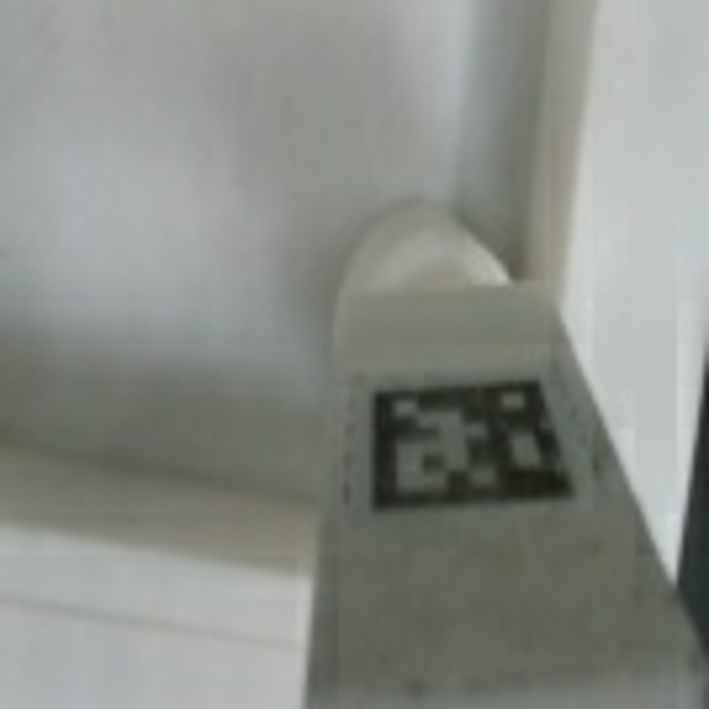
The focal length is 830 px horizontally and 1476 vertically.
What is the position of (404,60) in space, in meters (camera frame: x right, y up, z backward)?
(0.009, 0.030, -0.155)

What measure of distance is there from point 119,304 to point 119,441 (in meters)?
0.014

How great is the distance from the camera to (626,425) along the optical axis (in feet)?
0.452

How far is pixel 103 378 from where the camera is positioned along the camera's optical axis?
0.157 metres

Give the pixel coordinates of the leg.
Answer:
(494,632)

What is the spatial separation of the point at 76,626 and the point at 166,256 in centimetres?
4.1

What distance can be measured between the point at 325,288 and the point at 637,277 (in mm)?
57

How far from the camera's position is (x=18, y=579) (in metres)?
0.135

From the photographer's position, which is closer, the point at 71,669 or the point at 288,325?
the point at 71,669

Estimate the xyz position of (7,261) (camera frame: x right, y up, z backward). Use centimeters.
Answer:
(-6.1, 0.9, -15.4)

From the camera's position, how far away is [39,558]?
0.135m

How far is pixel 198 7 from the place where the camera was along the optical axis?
15.2cm

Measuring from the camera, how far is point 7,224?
0.505ft

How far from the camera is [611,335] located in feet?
0.445

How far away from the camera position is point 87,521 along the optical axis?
13.7 cm

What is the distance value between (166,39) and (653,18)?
8.3 cm

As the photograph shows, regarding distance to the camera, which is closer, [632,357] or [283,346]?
[632,357]
